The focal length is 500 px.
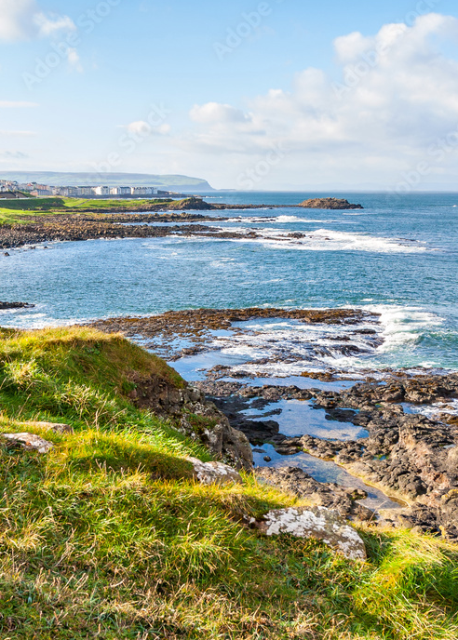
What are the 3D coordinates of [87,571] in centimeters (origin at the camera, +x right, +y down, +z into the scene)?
(-130, 233, 440)

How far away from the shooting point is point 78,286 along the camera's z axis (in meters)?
57.2

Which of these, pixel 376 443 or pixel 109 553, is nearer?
pixel 109 553

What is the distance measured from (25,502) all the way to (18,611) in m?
1.50

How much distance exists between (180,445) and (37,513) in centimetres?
326

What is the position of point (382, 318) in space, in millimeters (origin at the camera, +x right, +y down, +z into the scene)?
(12566, -22, 42535)

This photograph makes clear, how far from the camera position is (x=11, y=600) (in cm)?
378

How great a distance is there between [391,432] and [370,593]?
694 inches

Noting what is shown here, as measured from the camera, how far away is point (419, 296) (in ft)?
168

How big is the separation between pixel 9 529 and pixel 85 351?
21.6 ft

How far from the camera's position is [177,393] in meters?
12.1

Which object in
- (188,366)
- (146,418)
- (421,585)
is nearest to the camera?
(421,585)

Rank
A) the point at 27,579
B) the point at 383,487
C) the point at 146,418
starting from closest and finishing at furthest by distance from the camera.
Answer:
the point at 27,579, the point at 146,418, the point at 383,487

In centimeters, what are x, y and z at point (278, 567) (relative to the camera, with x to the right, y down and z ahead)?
(54, 269, 532)

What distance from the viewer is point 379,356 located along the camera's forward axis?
3280 cm

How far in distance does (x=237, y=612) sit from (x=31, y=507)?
238cm

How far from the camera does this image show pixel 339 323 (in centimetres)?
4117

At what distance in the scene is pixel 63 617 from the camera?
3.75 meters

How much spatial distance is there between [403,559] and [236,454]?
25.6 feet

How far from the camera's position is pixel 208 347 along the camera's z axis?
3473 centimetres

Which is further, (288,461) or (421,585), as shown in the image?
(288,461)

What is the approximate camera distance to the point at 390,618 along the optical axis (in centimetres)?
484
